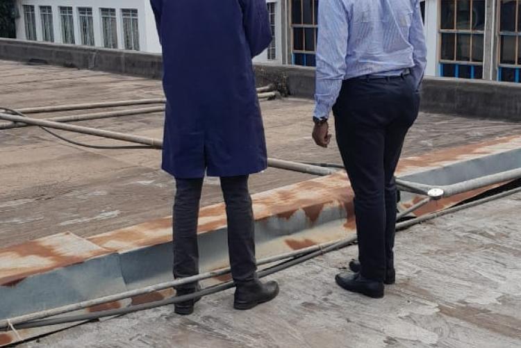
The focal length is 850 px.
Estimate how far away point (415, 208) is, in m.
4.996
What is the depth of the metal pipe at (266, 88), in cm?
1161.7
